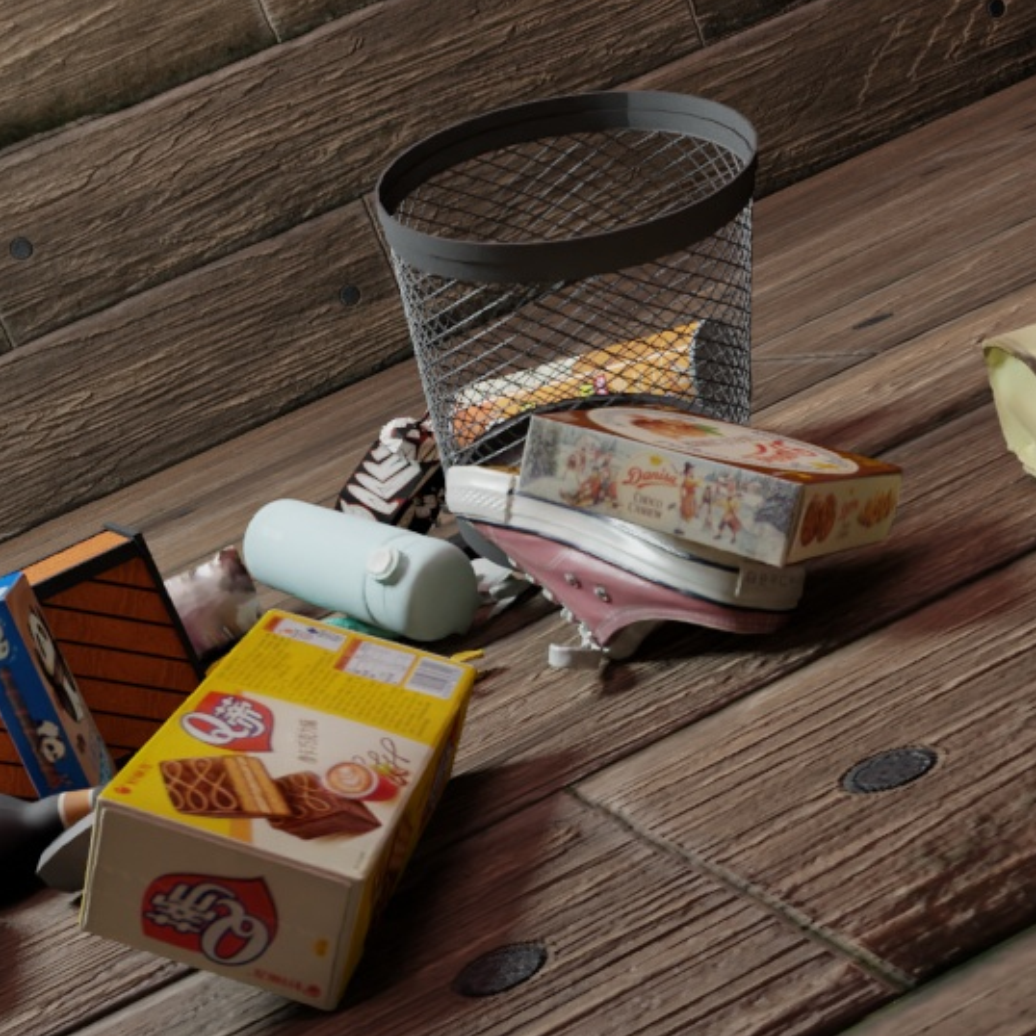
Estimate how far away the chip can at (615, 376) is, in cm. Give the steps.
Edge pixels: (452, 409), (746, 355)
Actual size across the view ≈ 21.7 cm
Size in the image = √((746 - 452)² + (409 - 355)²) = 299 px
Focal length ≈ 1770 px
Distance = focal length × actual size / size in the image = 1770 × 21.7 / 299 = 128.5 cm
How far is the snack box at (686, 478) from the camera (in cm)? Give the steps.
Edge pixels: (527, 434), (890, 531)
Actual size across the view ≈ 18.8 cm
Size in the image = √((890 - 527)² + (531 - 434)²) = 376 px
Distance = focal length × actual size / size in the image = 1770 × 18.8 / 376 = 88.5 cm
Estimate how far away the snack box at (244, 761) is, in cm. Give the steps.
Edge pixels: (327, 625), (212, 973)
Actual size across the view ≈ 15.9 cm
Size in the image = √((327 - 212)² + (973 - 625)²) = 367 px
Distance = focal length × actual size / size in the image = 1770 × 15.9 / 367 = 76.7 cm
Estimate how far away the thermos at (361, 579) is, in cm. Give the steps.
Edge pixels: (246, 525), (478, 608)
Actual size across the view ≈ 16.3 cm
Size in the image = √((478 - 246)² + (608 - 525)²) = 246 px
Distance = focal length × actual size / size in the image = 1770 × 16.3 / 246 = 117.3 cm
